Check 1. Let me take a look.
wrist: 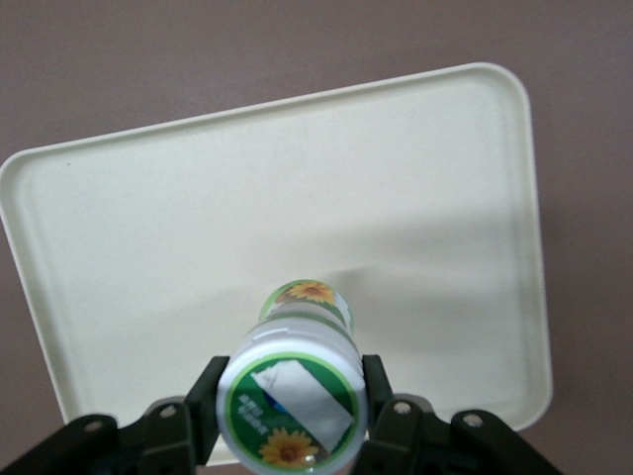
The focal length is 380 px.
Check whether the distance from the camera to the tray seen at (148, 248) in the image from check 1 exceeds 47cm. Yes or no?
No.

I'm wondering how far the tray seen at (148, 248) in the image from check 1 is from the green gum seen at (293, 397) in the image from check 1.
Just about 20.8cm.

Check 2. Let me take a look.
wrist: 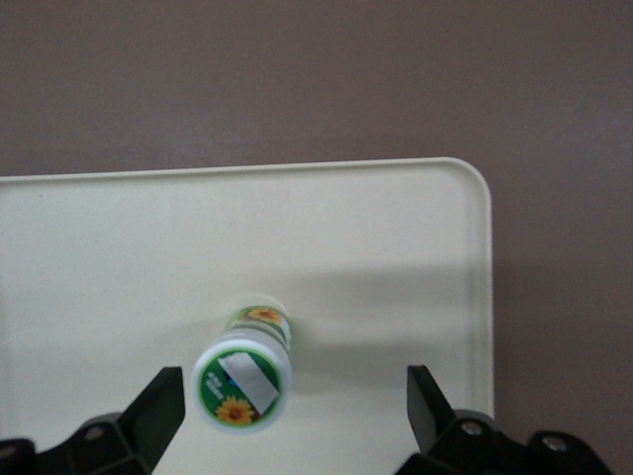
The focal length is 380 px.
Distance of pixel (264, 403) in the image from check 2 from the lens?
18.5cm, roughly.

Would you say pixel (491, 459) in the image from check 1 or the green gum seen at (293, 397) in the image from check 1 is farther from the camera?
The green gum seen at (293, 397) in the image from check 1 is the more distant one.

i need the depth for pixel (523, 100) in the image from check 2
Estimated at 29.0cm.

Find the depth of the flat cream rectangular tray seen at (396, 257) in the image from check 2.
It's 29.3cm away.

